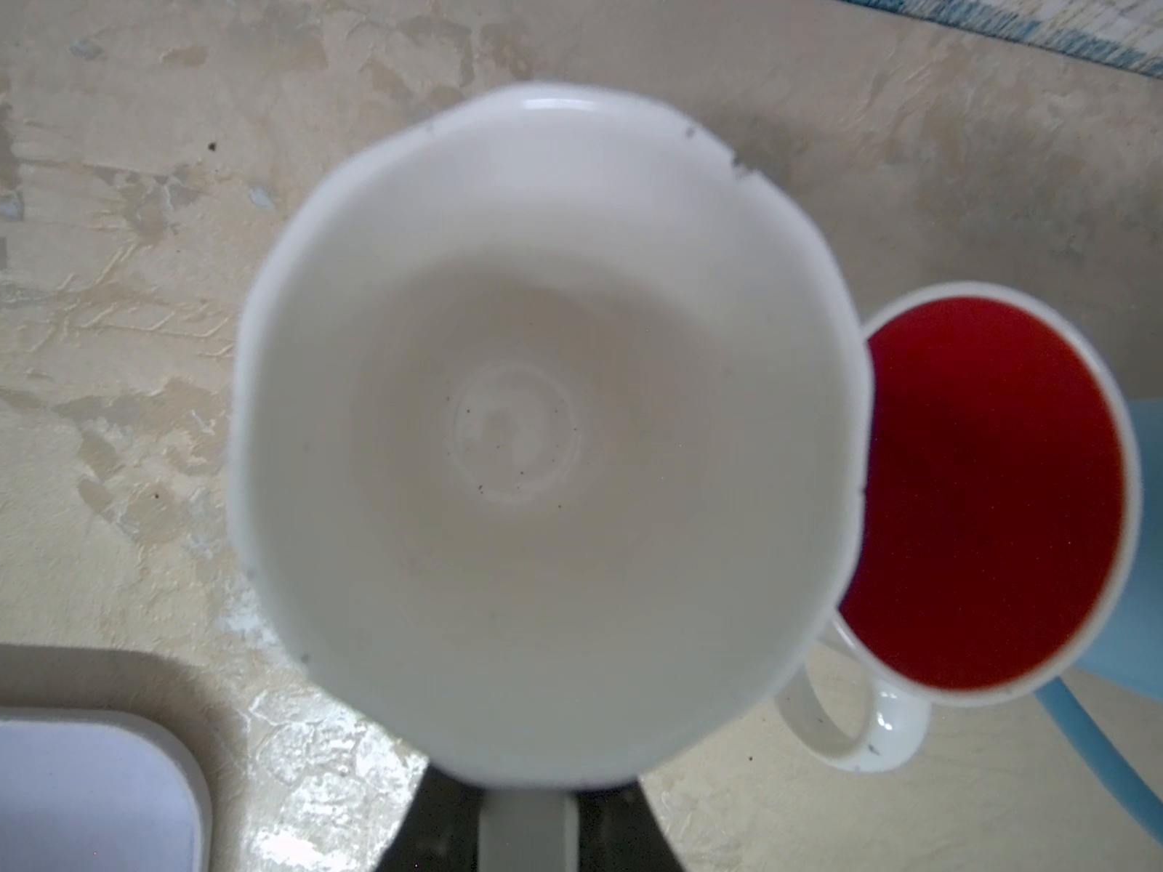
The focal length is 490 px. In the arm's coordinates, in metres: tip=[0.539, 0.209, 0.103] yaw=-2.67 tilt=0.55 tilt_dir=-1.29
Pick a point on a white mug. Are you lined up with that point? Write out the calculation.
White mug: pixel (881, 749)
Going straight down, the gripper lands at: (521, 710)
Offset right in the picture: about 0.090 m
Offset up in the picture: about -0.021 m
Picture right, in the arm's axes = (cos(yaw), sin(yaw)) = (cos(-2.67), sin(-2.67)) = (-0.891, -0.454)
Picture up, in the arm's axes = (-sin(yaw), cos(yaw)) = (0.454, -0.891)
Move = offset right * picture right + offset up * picture up = 0.090 * (-0.891, -0.454) + (-0.021) * (0.454, -0.891) = (-0.090, -0.022) m
Target = tip + move = (0.539, 0.209) + (-0.090, -0.022) = (0.449, 0.187) m
Length of the move = sqrt((-0.090)^2 + (-0.022)^2) = 0.093 m
Lined up (within 0.02 m)? 0.093 >= 0.02, so no
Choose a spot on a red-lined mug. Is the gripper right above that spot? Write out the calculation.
Red-lined mug: pixel (1002, 492)
Going straight down, the gripper lands at: (521, 710)
Offset right in the picture: about 0.134 m
Offset up in the picture: about 0.036 m
Picture right, in the arm's axes = (cos(yaw), sin(yaw)) = (cos(-2.67), sin(-2.67)) = (-0.891, -0.454)
Picture up, in the arm's axes = (-sin(yaw), cos(yaw)) = (0.454, -0.891)
Move = offset right * picture right + offset up * picture up = 0.134 * (-0.891, -0.454) + 0.036 * (0.454, -0.891) = (-0.103, -0.093) m
Target = tip + move = (0.539, 0.209) + (-0.103, -0.093) = (0.436, 0.116) m
Length of the move = sqrt((-0.103)^2 + (-0.093)^2) = 0.139 m
Lined up (within 0.02 m)? 0.139 >= 0.02, so no
